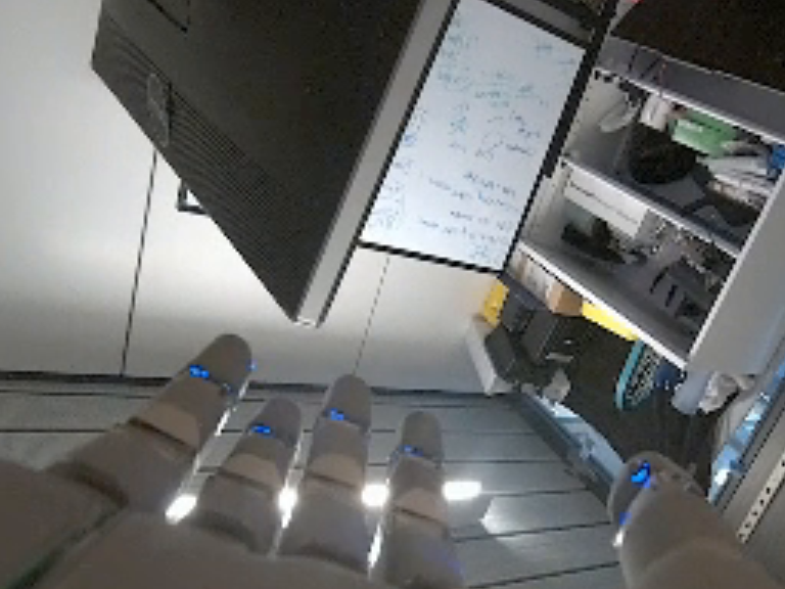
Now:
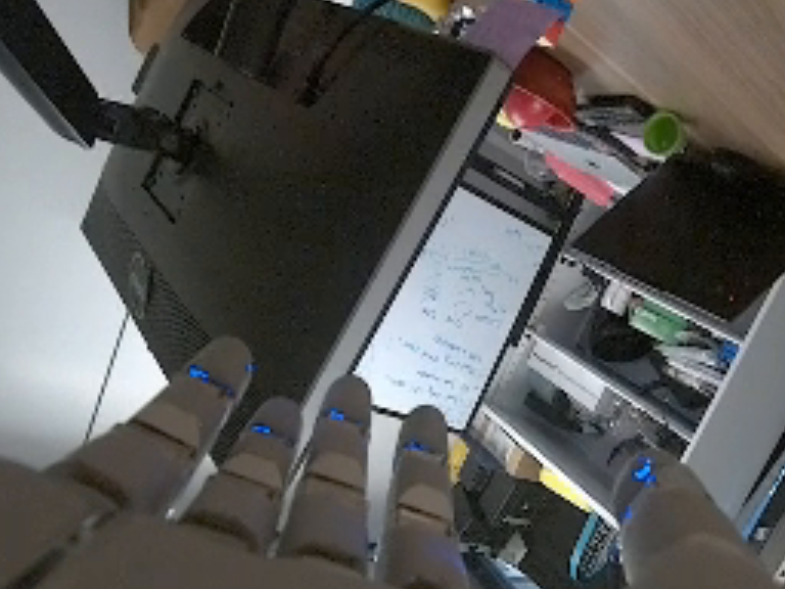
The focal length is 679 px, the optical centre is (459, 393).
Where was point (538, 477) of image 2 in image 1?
[580, 310]
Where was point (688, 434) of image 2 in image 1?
[735, 251]
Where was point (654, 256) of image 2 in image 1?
[699, 45]
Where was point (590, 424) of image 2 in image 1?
[631, 253]
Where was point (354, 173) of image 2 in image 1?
out of view
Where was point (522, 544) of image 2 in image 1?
[566, 380]
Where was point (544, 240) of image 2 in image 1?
[576, 54]
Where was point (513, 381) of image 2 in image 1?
[549, 216]
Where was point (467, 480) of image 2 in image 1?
[508, 320]
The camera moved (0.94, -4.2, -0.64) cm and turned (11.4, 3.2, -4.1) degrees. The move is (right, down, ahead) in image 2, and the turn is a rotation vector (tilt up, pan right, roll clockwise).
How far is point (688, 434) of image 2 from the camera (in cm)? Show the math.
Same point in image 1: (735, 251)
Lens distortion: small, but non-square pixels can throw off triangulation
Estimated depth ~ 209.1 cm
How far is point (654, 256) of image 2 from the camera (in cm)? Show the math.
Same point in image 1: (699, 45)
Lens distortion: small, but non-square pixels can throw off triangulation
Estimated depth ~ 91.8 cm
